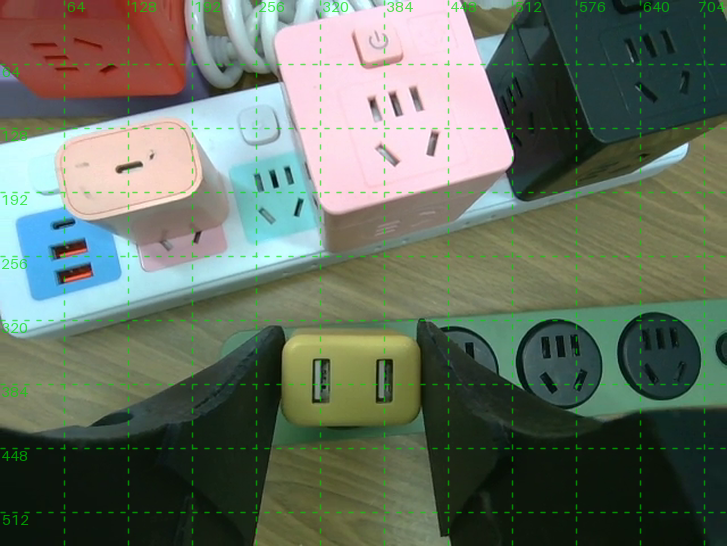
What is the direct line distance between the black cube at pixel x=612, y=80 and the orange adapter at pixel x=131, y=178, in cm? The distance separating the black cube at pixel x=612, y=80 and the orange adapter at pixel x=131, y=178 is roughly 15.7 centimetres.
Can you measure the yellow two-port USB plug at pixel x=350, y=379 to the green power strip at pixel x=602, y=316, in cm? A string stretched from the yellow two-port USB plug at pixel x=350, y=379 to the green power strip at pixel x=602, y=316 would measure 12.5 centimetres.
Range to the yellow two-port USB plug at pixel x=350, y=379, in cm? The camera sees the yellow two-port USB plug at pixel x=350, y=379 at a depth of 12.5 centimetres.
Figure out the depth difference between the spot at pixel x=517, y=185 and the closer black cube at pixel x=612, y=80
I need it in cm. Subtracting the depth of the black cube at pixel x=612, y=80 from that of the spot at pixel x=517, y=185 gives 5.3 centimetres.
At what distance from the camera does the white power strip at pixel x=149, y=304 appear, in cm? Seen from the camera, the white power strip at pixel x=149, y=304 lies at a depth of 18.8 centimetres.
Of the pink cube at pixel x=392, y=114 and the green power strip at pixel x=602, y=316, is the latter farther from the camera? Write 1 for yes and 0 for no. 1
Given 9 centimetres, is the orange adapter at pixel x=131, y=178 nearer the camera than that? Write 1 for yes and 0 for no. 0
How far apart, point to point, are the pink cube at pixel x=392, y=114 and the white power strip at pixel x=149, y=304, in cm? The actual distance between the pink cube at pixel x=392, y=114 and the white power strip at pixel x=149, y=304 is close to 12.7 centimetres.
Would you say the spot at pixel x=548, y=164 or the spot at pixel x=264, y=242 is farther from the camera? Seen from the camera, of the spot at pixel x=548, y=164 and the spot at pixel x=264, y=242 the further one is the spot at pixel x=264, y=242.
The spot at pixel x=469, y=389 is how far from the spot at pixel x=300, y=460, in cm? A string stretched from the spot at pixel x=300, y=460 to the spot at pixel x=469, y=389 would measure 13.3 centimetres.
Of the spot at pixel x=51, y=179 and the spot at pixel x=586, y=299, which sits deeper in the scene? Comparing how far the spot at pixel x=51, y=179 and the spot at pixel x=586, y=299 are from the camera, the farther is the spot at pixel x=586, y=299.
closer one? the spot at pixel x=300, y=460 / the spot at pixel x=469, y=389 Comparing the spot at pixel x=300, y=460 with the spot at pixel x=469, y=389, the nearer to the camera is the spot at pixel x=469, y=389.
